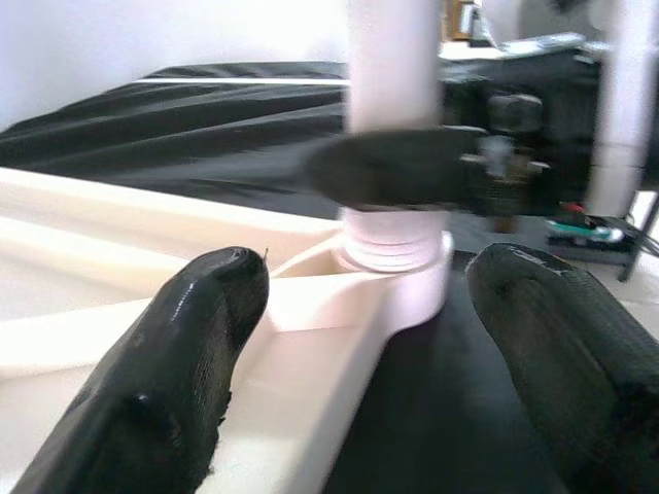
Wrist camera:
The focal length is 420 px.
<question>Can you tell how far pixel (354, 417) is from the camera?
A. 9 centimeters
B. 17 centimeters</question>
<answer>B</answer>
<question>Calculate the distance from pixel (325, 263) to pixel (354, 417).
A. 7 centimeters
B. 23 centimeters
C. 13 centimeters
D. 4 centimeters</question>
<answer>A</answer>
<question>Find the distance between pixel (567, 475) and the camera.
A. 7 centimeters
B. 13 centimeters
C. 26 centimeters
D. 50 centimeters</question>
<answer>A</answer>
